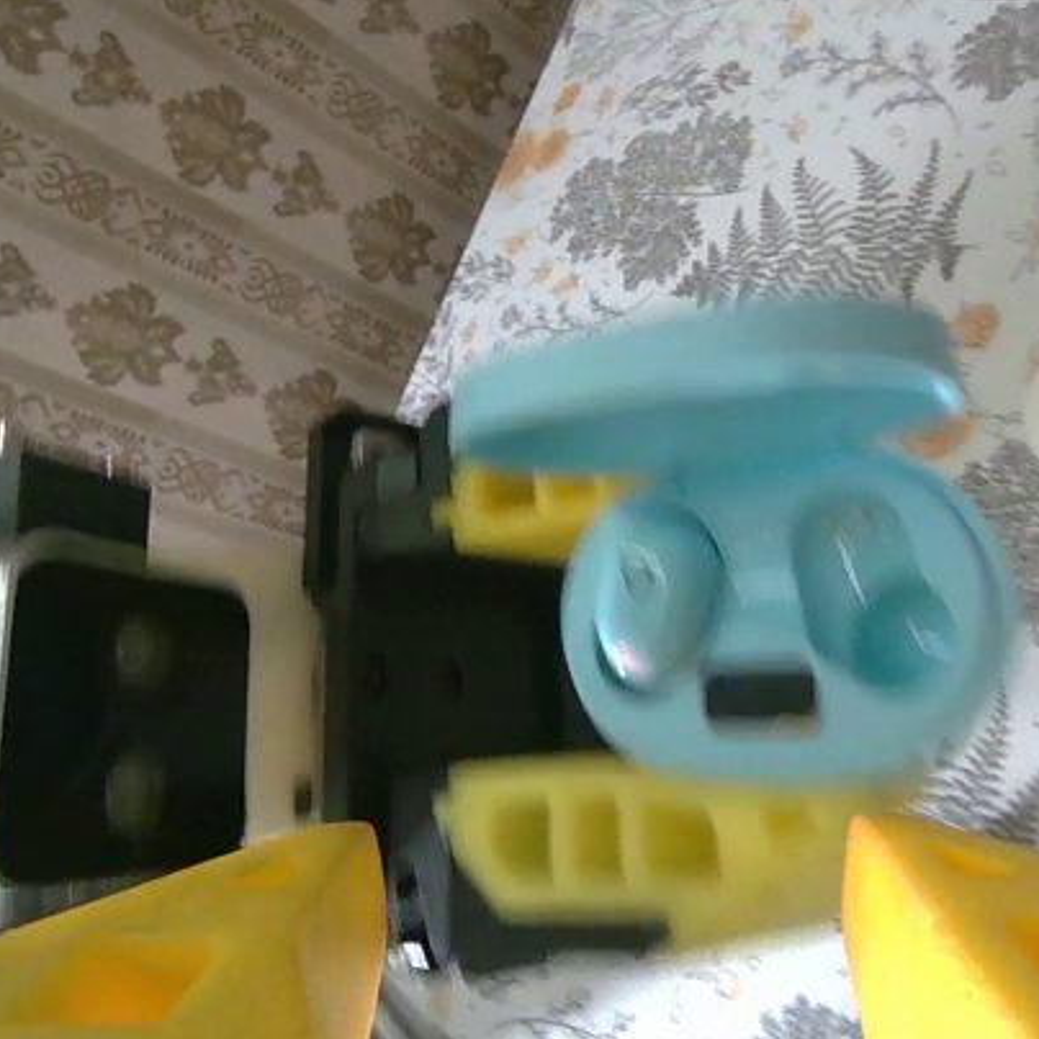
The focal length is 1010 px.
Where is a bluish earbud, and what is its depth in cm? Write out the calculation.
Position in the image: (659, 577)
Endpoints: (646, 686), (668, 505)
Apparent span = √((668 − 646)² + (686 − 505)²) = 182 px
Actual span ≈ 2.3 cm
Distance = focal length × actual span ÷ apparent span = 1010 × 2.3 ÷ 182 = 12.8 cm
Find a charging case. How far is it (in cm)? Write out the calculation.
Position in the image: (842, 613)
Endpoints: (560, 606), (965, 498)
Apparent span = √((965 − 560)² + (606 − 498)²) = 419 px
Actual span ≈ 5.4 cm
Distance = focal length × actual span ÷ apparent span = 1010 × 5.4 ÷ 419 = 13.0 cm
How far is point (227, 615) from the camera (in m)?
0.139
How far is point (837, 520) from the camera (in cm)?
12.2
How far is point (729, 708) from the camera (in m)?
0.124
